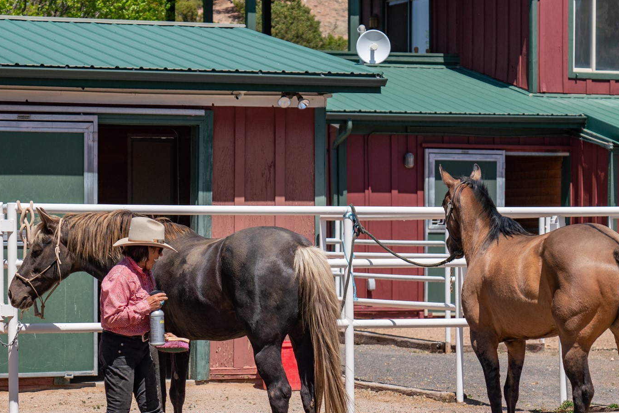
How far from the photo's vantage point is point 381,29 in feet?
134

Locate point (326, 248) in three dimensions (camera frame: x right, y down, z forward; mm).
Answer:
(218, 551, 26791)

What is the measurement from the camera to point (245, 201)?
21567mm

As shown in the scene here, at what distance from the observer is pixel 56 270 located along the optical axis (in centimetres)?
1355

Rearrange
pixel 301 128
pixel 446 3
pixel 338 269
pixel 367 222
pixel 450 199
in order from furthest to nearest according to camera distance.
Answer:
pixel 446 3
pixel 367 222
pixel 301 128
pixel 338 269
pixel 450 199

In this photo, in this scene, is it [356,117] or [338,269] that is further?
[356,117]

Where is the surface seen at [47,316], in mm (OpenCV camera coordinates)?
(-2604, 1097, 20320)

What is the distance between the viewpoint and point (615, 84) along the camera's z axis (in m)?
35.5

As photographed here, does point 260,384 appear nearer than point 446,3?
Yes

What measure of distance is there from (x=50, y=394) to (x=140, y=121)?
3166mm

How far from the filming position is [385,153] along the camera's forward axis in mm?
31264

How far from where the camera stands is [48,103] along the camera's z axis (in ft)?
67.6

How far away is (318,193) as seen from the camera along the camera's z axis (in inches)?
862

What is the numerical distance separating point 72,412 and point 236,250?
540 cm

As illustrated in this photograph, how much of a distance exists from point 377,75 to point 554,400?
15.8 feet

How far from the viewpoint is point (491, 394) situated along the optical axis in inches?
550

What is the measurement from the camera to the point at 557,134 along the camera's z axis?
33.2 meters

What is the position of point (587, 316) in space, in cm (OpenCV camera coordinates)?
(169, 67, 1242)

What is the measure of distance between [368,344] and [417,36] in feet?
41.4

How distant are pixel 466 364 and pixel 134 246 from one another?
13.0 m

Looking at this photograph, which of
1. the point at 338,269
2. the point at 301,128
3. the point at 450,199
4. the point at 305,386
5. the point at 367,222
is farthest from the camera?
the point at 367,222

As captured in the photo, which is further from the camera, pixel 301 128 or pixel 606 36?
pixel 606 36

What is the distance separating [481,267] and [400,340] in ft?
43.6
